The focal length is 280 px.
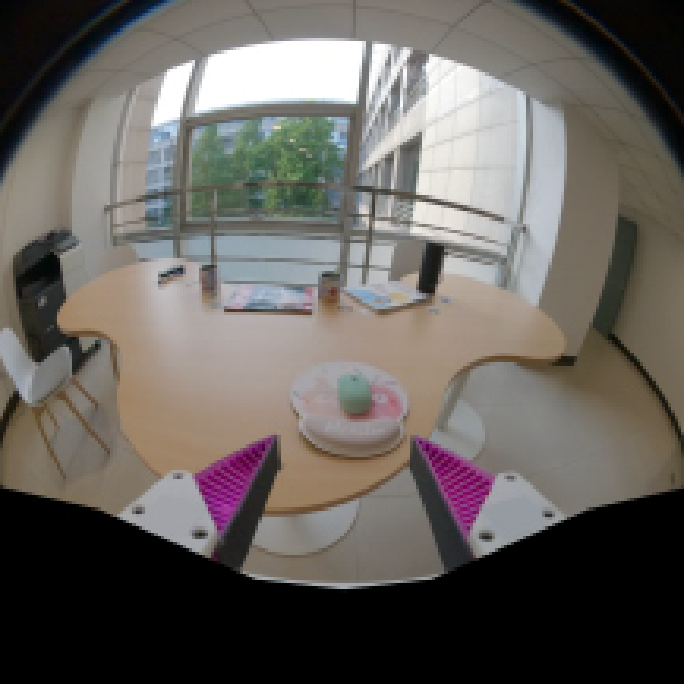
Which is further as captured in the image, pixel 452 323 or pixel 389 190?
pixel 389 190

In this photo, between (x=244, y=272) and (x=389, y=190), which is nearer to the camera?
(x=389, y=190)

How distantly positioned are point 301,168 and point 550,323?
201.7cm

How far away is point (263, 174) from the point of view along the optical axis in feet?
6.14

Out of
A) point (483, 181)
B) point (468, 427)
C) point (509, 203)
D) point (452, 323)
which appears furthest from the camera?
point (483, 181)

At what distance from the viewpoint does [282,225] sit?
82.85 inches

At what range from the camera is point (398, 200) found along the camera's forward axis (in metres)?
2.00

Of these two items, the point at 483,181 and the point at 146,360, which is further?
the point at 483,181

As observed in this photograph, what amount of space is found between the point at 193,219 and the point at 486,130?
3.30 metres

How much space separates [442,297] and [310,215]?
1485 mm

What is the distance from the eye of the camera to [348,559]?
0.80 meters

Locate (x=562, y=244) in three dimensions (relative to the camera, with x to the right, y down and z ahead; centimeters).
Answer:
(175.5, -77.3, 154.1)

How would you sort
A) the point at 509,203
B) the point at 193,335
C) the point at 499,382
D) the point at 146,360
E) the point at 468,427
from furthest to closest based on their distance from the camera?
the point at 509,203, the point at 499,382, the point at 468,427, the point at 193,335, the point at 146,360

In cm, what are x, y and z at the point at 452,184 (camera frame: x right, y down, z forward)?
(137.1, -196.1, 282.6)

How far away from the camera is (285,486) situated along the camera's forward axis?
34.9 cm

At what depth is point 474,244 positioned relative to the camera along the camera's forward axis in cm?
224.5

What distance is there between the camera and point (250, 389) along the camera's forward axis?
517 millimetres

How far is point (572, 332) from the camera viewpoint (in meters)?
1.95

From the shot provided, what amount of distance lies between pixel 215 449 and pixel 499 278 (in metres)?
2.68

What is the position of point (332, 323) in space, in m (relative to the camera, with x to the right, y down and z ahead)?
(-0.027, -0.054, 0.784)

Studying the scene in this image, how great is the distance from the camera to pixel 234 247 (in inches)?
83.96

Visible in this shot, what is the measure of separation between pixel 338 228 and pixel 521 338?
5.698ft

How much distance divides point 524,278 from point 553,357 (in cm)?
166.9
